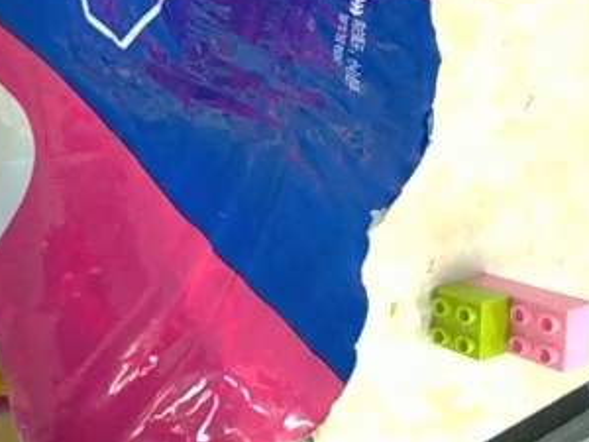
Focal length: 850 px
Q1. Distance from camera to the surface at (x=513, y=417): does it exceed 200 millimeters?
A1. Yes

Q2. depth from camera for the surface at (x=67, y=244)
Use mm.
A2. Roughly 86 millimeters

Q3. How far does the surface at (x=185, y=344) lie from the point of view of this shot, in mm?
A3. Roughly 86 millimeters

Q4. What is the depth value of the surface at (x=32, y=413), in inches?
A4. Roughly 3.2 inches

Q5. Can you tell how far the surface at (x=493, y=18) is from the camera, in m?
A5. Roughly 0.460 meters

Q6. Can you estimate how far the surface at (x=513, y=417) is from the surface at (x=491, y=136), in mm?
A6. Roughly 170 millimeters

